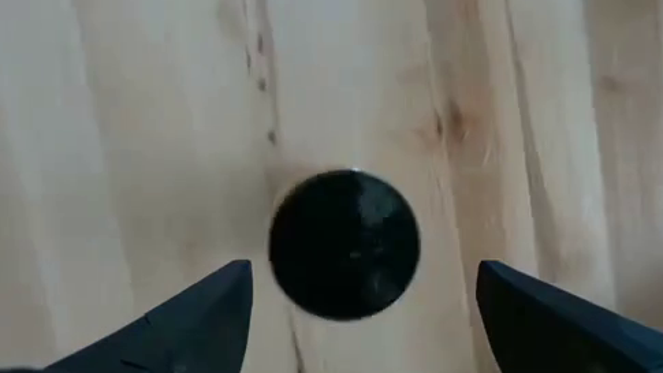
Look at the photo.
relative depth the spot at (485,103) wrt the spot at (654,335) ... 176mm
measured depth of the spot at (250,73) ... 229mm
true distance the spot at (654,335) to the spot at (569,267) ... 206mm
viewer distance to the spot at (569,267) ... 253mm
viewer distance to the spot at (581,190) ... 251mm
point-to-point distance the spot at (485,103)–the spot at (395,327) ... 133mm
